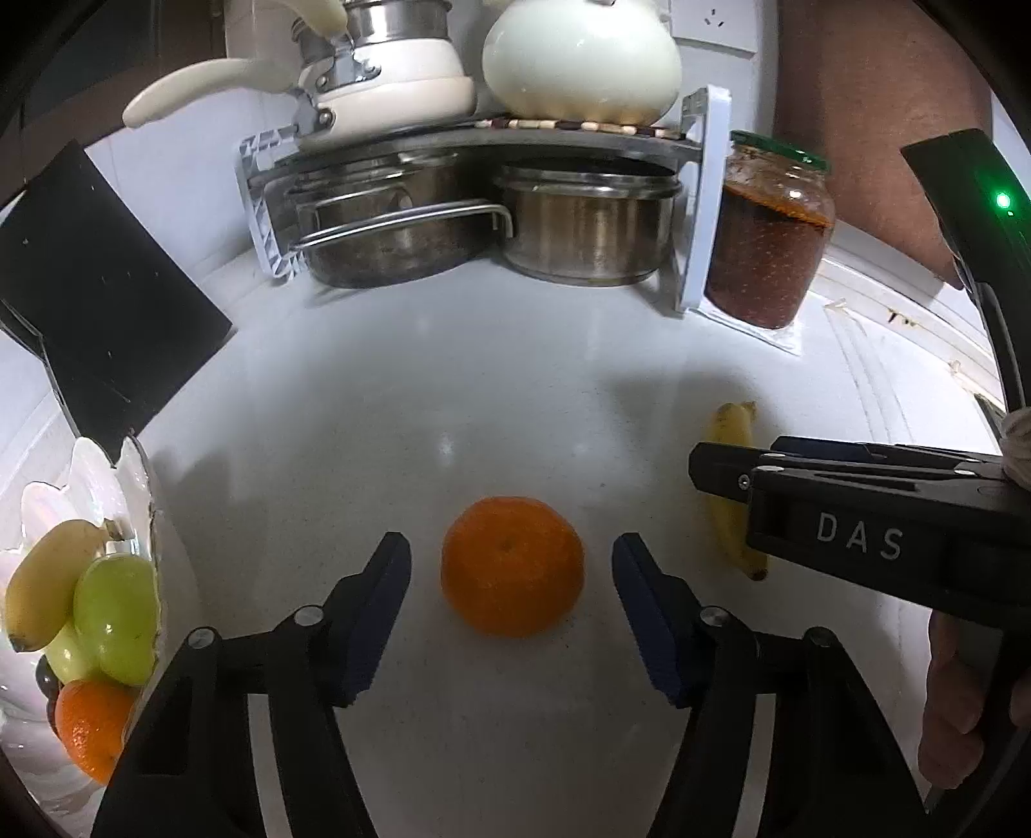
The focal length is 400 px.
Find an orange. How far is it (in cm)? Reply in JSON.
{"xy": [512, 566], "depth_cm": 10.7}
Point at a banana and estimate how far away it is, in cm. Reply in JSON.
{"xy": [734, 533], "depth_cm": 12.9}
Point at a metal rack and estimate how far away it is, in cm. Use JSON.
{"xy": [490, 138], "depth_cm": 20.3}
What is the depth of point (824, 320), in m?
0.279
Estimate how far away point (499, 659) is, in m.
0.120
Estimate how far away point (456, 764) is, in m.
0.094
